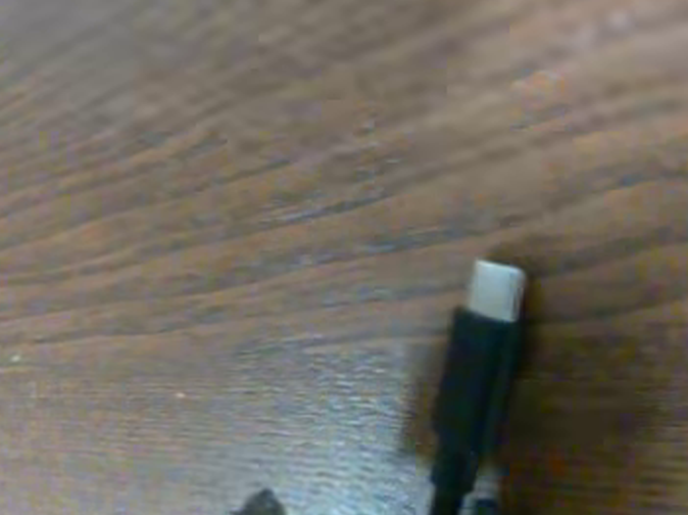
The distance from the camera to the point at (571, 183) comes out to eighty-four millimetres.
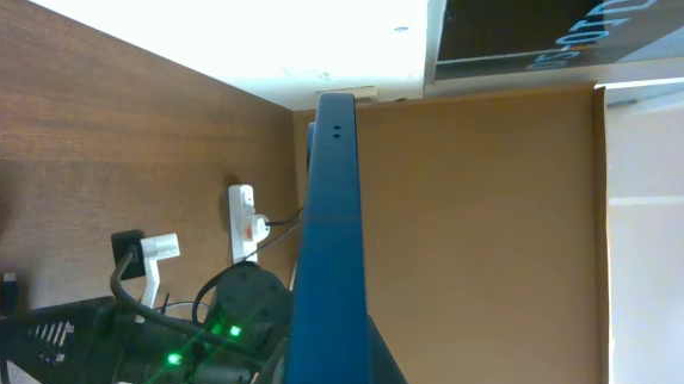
The distance from the camera to the socket near (241, 224) comes out to seven hundred eleven millimetres.
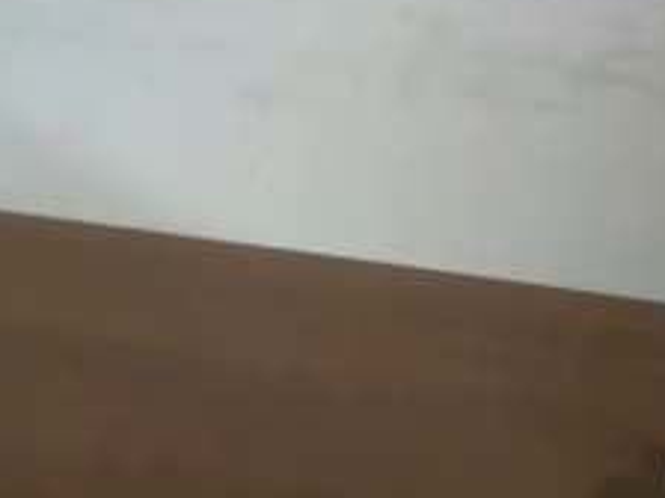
The distance from the camera to the point at (482, 208) comes out to six hundred twenty millimetres.
